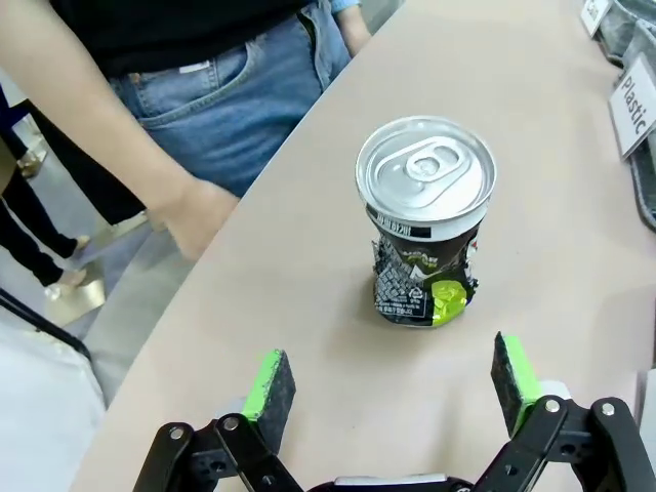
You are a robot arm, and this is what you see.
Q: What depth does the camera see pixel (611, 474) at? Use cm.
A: 6.0
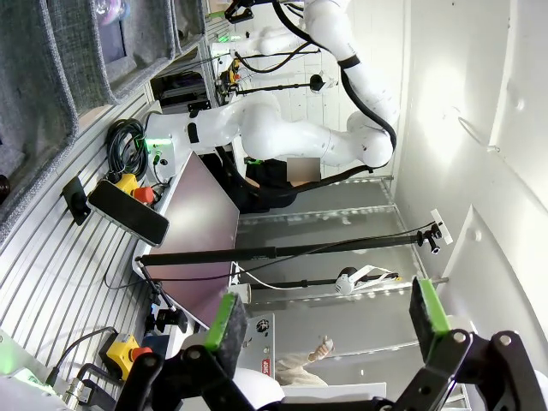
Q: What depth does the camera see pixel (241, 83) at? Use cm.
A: 252.8
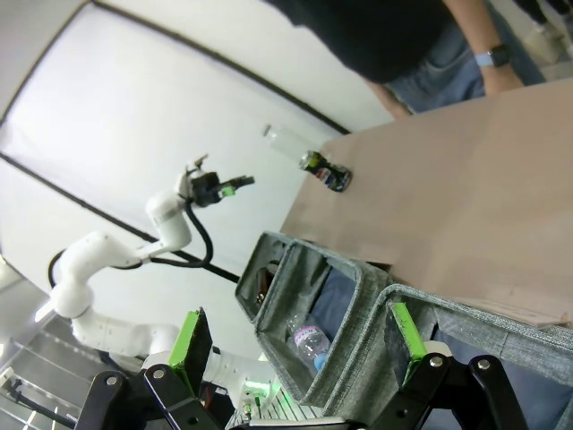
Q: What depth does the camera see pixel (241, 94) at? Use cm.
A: 171.0
